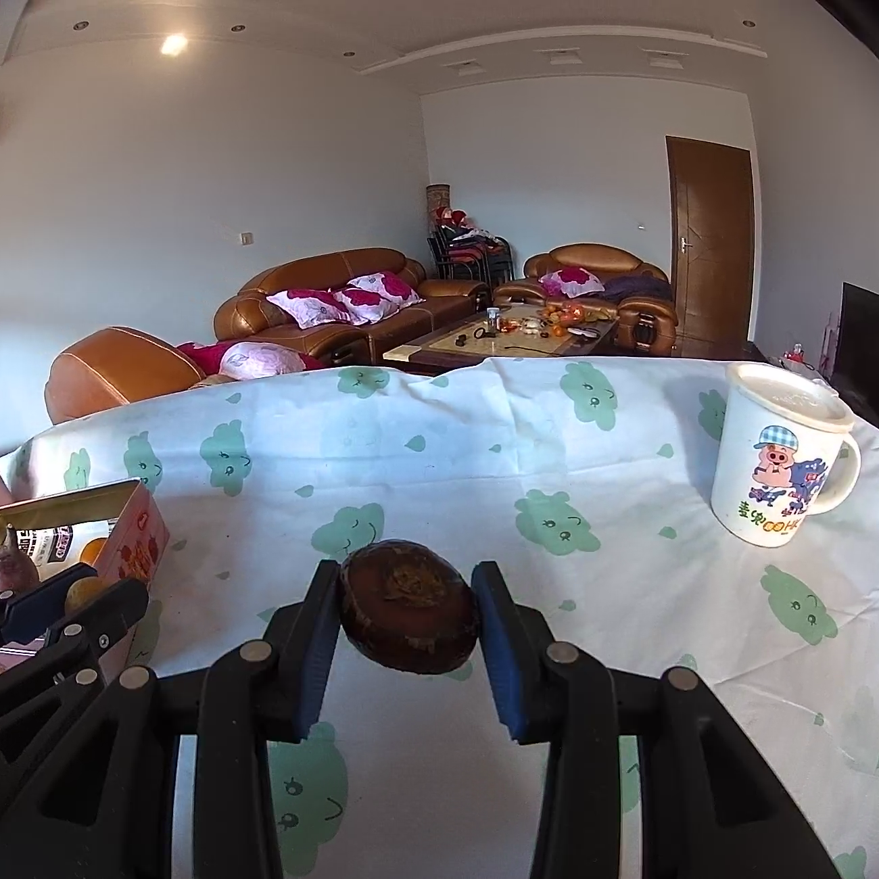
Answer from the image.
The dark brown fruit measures 3.5 centimeters across.
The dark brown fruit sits 10.1 centimeters from the camera.
